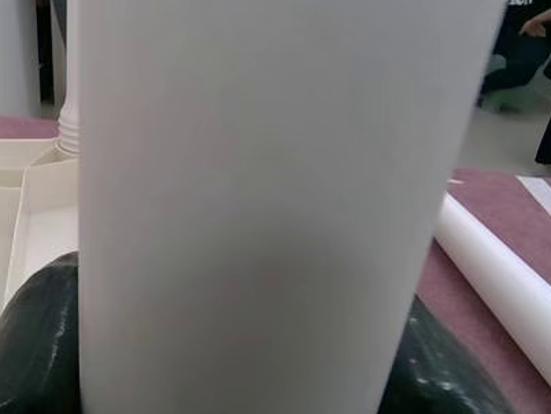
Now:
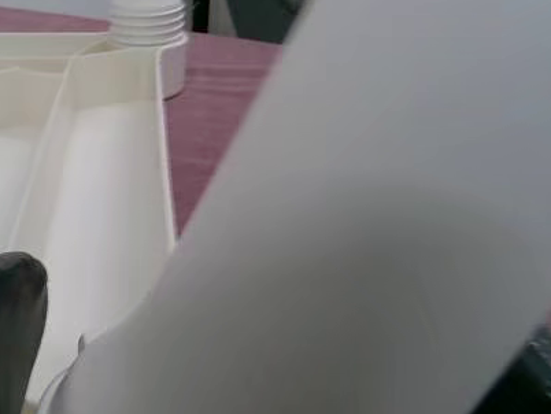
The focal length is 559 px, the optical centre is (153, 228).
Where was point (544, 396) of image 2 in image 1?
on the gripper
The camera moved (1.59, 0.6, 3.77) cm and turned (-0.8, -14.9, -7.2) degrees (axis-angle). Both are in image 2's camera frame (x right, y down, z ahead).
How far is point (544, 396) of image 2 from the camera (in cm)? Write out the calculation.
Same point in image 1: it moves with the camera, so can't triangulate
Depth ≈ 6.5 cm
